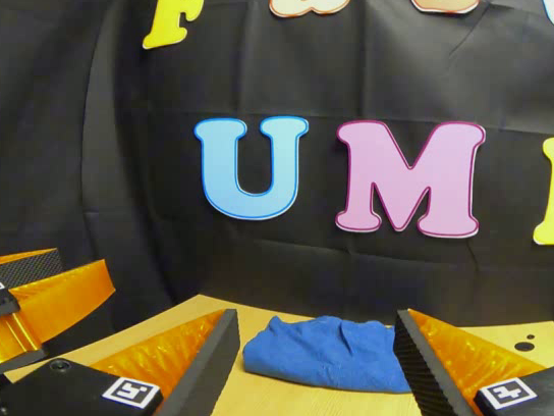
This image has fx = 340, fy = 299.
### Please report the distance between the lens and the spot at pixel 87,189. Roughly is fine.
~36 inches

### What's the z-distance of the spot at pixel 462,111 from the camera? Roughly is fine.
~27 inches

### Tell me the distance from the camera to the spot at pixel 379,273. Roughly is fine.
~32 inches

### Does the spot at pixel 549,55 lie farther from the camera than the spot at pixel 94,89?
nope

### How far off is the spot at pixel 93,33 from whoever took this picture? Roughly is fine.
~32 inches

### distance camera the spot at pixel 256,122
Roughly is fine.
~35 inches

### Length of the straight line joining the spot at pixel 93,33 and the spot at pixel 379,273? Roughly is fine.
~49 inches

